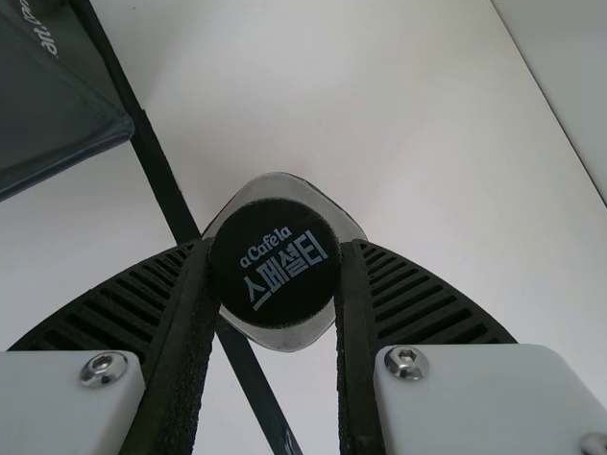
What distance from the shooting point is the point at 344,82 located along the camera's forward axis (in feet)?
1.00

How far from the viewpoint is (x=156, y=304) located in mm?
89

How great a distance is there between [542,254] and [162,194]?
11.89 inches

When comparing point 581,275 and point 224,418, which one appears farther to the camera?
point 581,275

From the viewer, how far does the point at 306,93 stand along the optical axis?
302mm

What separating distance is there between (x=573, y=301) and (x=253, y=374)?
0.26m

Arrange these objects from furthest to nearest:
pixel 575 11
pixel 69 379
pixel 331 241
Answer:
pixel 575 11 → pixel 331 241 → pixel 69 379

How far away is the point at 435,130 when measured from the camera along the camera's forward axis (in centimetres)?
30.5

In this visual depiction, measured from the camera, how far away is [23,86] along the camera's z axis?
7.80 inches

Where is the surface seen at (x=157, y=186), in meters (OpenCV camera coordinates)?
(-0.111, -0.031, 0.288)

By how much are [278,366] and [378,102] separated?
0.22 m

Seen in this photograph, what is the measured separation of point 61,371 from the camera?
6.2 cm

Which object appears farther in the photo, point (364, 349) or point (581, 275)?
point (581, 275)

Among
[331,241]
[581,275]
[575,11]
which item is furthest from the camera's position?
[581,275]

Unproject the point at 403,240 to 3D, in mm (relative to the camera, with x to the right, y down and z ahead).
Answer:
(78, 10, 293)

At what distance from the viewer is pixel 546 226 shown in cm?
30.1

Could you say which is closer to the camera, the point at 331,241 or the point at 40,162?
the point at 331,241

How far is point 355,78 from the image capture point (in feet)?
1.00

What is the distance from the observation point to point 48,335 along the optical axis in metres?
0.08

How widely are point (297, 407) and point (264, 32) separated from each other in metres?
0.29

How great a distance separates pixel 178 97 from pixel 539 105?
29.8cm

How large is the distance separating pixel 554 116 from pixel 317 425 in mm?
314

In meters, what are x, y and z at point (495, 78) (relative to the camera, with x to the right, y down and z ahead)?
(0.161, -0.126, 0.313)
